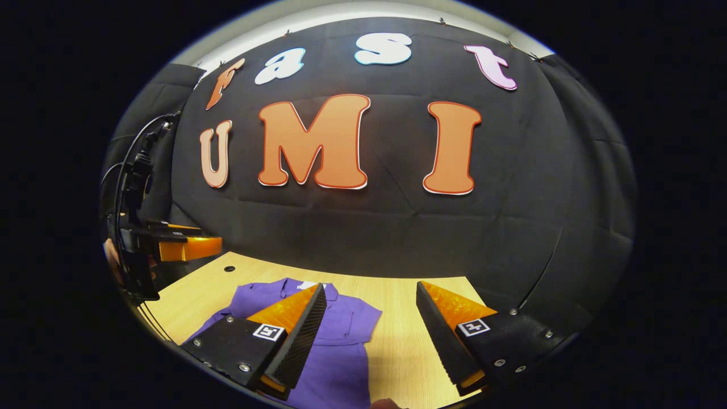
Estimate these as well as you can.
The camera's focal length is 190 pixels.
### How far is the point at (433, 83) from me, looking through this camera? Use metres.
0.369

### So which is further, the point at (363, 334) or the point at (385, 170)?
point at (385, 170)

### Order the point at (320, 196) and the point at (237, 262) by distance to the camera: which is closest?
point at (320, 196)

